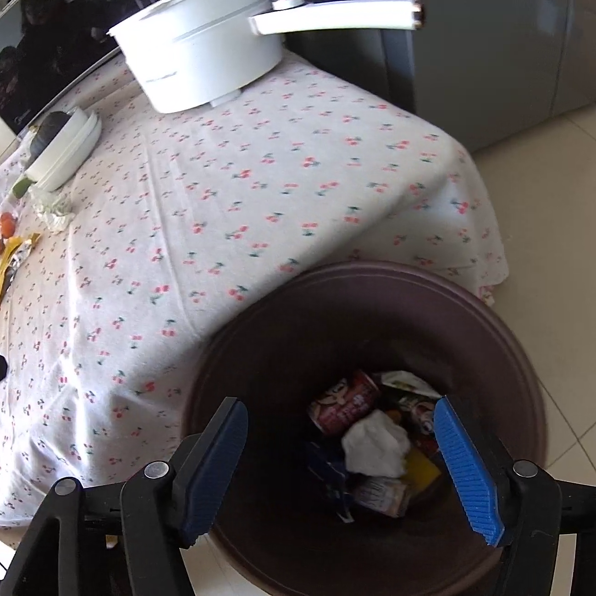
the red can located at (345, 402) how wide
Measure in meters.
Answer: 0.053
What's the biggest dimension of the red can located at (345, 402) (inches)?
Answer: 3.6
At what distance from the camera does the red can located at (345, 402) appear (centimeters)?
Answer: 39.4
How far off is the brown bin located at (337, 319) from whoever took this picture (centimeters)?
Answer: 29.9
